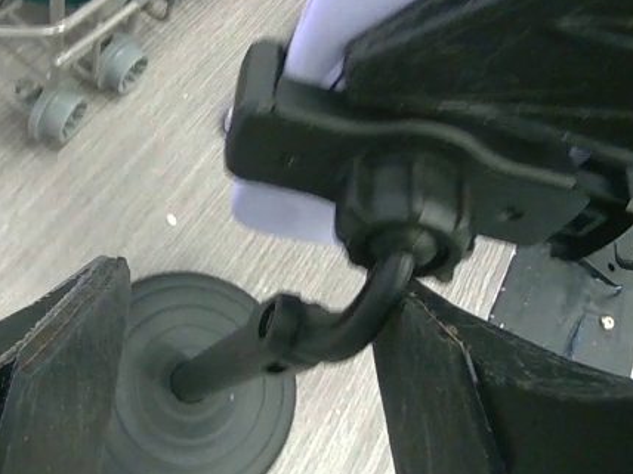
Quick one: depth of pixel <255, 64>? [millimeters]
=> Approximately 117mm.
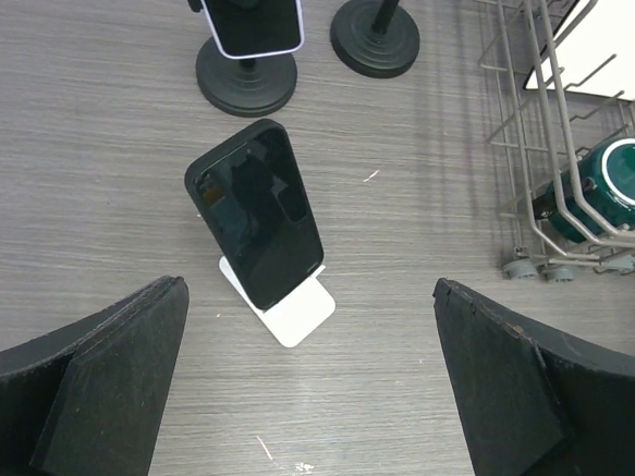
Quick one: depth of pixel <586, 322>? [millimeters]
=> Approximately 467mm.
